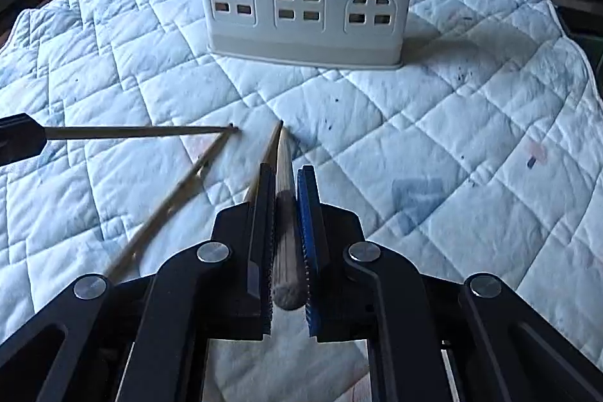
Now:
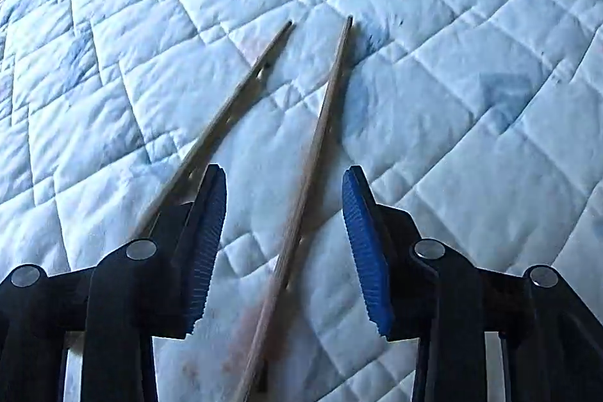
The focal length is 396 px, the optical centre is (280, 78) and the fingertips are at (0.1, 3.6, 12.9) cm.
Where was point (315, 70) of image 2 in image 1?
[245, 171]
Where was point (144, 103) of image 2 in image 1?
[102, 188]
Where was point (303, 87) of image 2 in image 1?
[232, 186]
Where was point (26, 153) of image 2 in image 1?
[4, 218]
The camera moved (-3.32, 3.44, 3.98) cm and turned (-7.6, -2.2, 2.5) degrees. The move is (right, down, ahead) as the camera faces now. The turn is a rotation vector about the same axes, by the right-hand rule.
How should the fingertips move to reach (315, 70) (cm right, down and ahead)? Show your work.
In image 1: (245, 171)
Lens distortion: small
Corrected for the turn = (245, 171) rotated by (7.6, 2.2, -2.5) degrees = (264, 118)
Parallax in x = 264 - 315 = -51 px
Pixels from centre = 264 - 280 = -16 px
Depth = (focal length · move right - pixels from centre · move ahead) / parallax = (396 · (-3.32) - (-16) · 3.98) / (-51) = (-1314.72 - (-63.68)) / (-51) = -1251.04 / (-51) = 24.5 cm
Right of the camera = (x - centre x) · depth / focal length = (315 - 280) · 24.5 / 396 = 2.2 cm
Down from the camera = (y - centre y) · depth / focal length = (70 - 78) · 24.5 / 396 = -0.5 cm
Offset = (right, down, depth) - fingertips = (2.2, -0.5, 24.5) - (0.1, 3.6, 12.9) = (2.1, -4.1, 11.6) cm
Between the fingers? no
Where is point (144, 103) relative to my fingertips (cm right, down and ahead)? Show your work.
In image 1: (102, 188)
Lens distortion: too large to triangulate
Depth by eye ≈ 23.5 cm
Right of the camera ≈ -8.4 cm
Down from the camera ≈ 1.6 cm
Offset = (right, down, depth) - fingertips = (-8.4, 1.6, 23.5) - (0.1, 3.6, 12.9) = (-8.5, -2.0, 10.6) cm
Between the fingers? no
